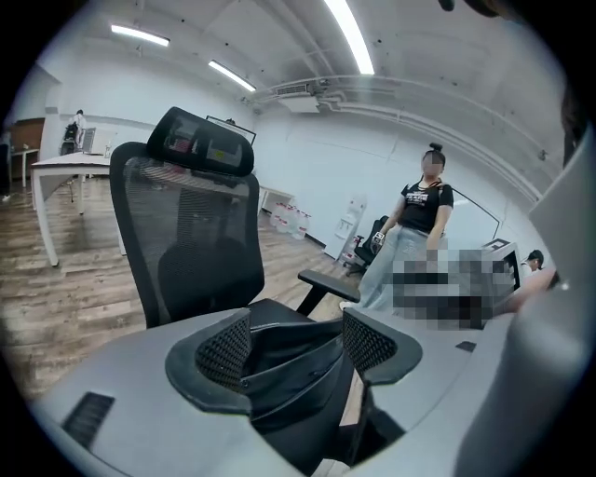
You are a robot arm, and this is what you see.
what is distance of the bag @ 290,364 to the camera
Report lengths in m. Just the number.
0.22
what is distance of point 380,192 to the camera
Report lengths in m. Just the number.
2.35
what is distance of point 302,136 to the camera
Report lengths in m. Just the number.
3.21
what is distance of point 311,121 to the camera
Report lengths in m. Just the number.
3.05
